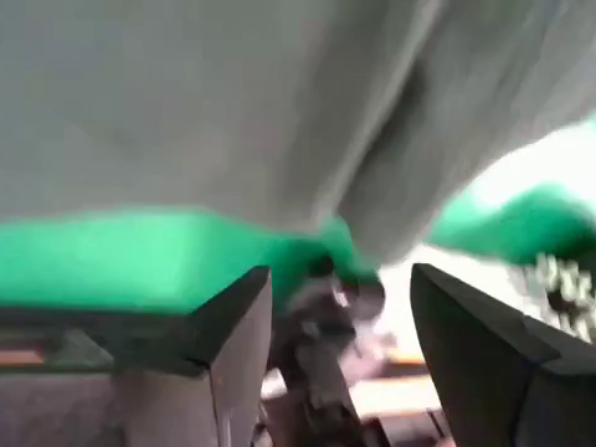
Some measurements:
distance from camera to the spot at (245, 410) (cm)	7.5
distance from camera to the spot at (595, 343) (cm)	31.4
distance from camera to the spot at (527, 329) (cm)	6.8
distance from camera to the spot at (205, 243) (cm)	22.3
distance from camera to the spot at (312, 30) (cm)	15.8
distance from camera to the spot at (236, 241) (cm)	22.9
